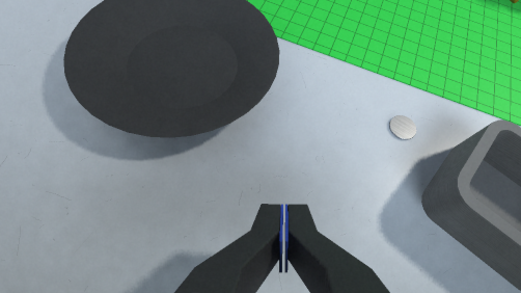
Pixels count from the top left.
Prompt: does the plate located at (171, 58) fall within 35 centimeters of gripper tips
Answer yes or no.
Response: Yes.

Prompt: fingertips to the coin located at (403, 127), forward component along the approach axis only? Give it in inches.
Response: 3.6 inches.

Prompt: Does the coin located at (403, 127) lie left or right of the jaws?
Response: Right.

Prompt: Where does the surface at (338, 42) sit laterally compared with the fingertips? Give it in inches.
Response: Right 1.9 inches.

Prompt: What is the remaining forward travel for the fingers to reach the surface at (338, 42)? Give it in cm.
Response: 14.2 centimeters.

